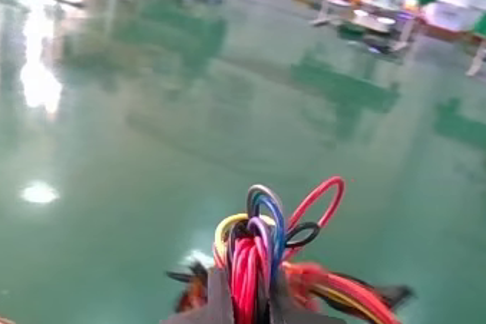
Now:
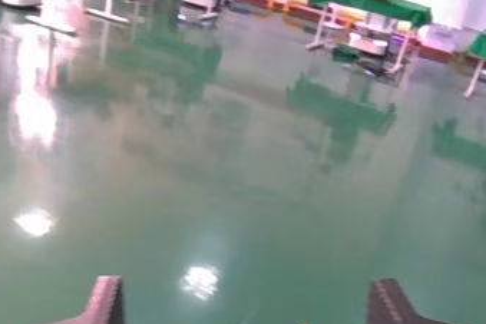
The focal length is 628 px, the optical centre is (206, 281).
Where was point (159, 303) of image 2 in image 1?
[163, 265]
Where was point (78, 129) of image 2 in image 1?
[83, 100]
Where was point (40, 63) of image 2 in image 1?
[47, 34]
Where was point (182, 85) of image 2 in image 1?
[188, 59]
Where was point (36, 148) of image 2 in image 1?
[42, 117]
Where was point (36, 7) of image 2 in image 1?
out of view
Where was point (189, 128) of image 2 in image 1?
[194, 100]
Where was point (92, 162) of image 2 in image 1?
[98, 131]
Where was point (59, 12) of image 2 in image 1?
out of view
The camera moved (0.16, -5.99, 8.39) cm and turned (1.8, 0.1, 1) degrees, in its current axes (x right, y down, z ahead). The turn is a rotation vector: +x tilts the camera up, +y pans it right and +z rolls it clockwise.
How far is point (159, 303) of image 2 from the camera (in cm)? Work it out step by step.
In image 1: (163, 265)
Lens distortion: small
With the camera's turn undone = (163, 265) rotated by (-1.8, -0.1, -1) degrees = (162, 285)
Parallax in y = 285 - 303 = -18 px
Pixels from centre = 285 - 281 = 4 px
Depth = (focal length × move down - pixels from centre × move ahead) / parallax = (628 × (-5.99) - 4 × 8.39) / (-18) = (-3761.72 - 33.56) / (-18) = -3795.28 / (-18) = 210.8 cm
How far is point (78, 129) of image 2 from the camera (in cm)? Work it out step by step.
In image 1: (83, 100)
Lens distortion: small
With the camera's turn undone = (83, 100) rotated by (-1.8, -0.1, -1) degrees = (80, 123)
Parallax in y = 123 - 129 = -6 px, too small to triangulate
Depth ≈ 317.6 cm
